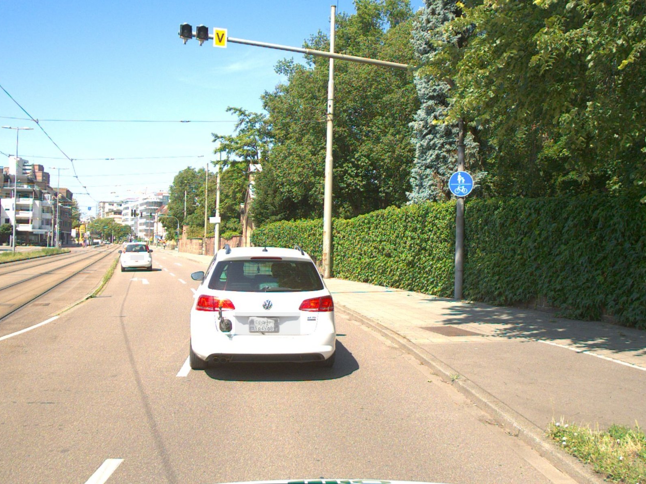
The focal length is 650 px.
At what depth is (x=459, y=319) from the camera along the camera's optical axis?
12.1 metres

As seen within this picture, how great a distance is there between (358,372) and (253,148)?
138 ft

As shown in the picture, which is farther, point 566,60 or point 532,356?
point 532,356

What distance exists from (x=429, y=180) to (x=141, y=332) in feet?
43.2

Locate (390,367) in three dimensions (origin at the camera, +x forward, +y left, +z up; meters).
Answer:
(7.93, -0.81, -1.45)

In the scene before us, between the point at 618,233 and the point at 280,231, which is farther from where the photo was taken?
the point at 280,231

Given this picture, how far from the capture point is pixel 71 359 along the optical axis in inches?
330

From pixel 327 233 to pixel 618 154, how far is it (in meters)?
19.6

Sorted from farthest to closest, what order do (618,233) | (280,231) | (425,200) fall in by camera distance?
1. (280,231)
2. (425,200)
3. (618,233)

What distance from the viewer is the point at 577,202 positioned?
1274 cm

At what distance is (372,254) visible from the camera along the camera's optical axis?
2273cm

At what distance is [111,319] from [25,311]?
2552 millimetres

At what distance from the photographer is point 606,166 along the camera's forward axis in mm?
8535

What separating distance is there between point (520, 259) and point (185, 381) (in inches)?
364

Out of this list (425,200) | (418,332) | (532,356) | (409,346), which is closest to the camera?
(532,356)

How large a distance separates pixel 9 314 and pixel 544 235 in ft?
36.8

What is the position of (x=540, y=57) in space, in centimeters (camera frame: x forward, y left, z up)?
(755, -249, 203)

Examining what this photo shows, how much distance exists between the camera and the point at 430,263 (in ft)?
61.3

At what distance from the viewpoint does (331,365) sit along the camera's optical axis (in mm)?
7453

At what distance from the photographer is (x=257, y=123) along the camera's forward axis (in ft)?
159

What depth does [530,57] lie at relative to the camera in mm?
7497

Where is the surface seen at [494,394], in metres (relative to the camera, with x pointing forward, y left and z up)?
(6.42, -1.67, -1.42)

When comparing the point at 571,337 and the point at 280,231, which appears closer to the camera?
the point at 571,337
